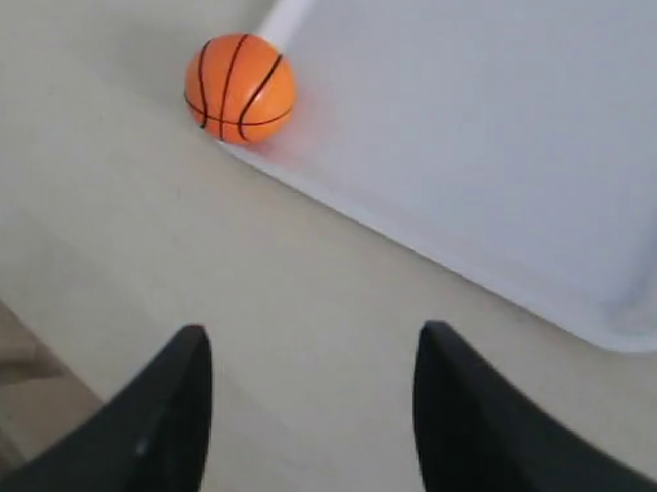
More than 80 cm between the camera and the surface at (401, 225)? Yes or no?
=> No
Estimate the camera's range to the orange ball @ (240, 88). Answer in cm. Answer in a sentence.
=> Seen from the camera, the orange ball @ (240, 88) lies at a depth of 31.2 cm.
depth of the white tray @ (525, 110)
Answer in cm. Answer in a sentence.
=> The white tray @ (525, 110) lies at roughly 32.3 cm from the camera.
